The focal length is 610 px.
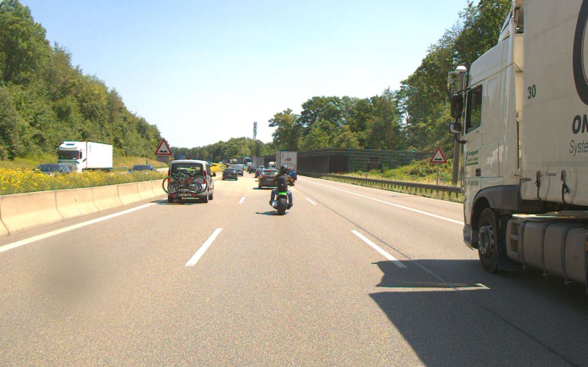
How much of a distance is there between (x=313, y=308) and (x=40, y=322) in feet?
9.32

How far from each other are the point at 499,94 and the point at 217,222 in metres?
10.3

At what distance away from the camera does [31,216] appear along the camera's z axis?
1483cm

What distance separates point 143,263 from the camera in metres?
10.1

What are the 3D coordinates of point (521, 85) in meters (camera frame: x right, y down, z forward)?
(3.11, -1.28, 8.38)

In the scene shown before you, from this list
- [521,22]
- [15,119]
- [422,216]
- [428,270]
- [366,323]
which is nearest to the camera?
[366,323]

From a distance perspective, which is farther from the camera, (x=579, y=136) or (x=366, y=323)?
(x=579, y=136)

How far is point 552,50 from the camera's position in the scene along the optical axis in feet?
23.9

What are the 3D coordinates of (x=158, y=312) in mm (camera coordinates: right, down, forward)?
(-1465, 1325, 6634)

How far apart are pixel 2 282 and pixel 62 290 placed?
1.11 meters

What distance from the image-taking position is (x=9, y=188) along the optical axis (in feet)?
48.2

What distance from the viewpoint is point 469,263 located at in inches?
410

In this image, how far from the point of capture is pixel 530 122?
799 cm

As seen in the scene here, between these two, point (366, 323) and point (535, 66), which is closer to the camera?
point (366, 323)

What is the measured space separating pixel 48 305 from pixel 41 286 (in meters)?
1.27

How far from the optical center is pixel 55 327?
5947 millimetres

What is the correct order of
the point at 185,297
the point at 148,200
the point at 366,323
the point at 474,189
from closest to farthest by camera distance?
the point at 366,323
the point at 185,297
the point at 474,189
the point at 148,200

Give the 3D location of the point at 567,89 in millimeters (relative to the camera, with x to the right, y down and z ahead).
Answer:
(3106, -1023, 6944)

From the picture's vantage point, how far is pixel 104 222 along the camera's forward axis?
17092 mm

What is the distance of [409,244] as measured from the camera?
43.2 ft

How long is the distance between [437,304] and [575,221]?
198cm

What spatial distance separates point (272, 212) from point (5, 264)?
12.9 metres

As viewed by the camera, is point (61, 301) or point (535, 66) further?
point (535, 66)
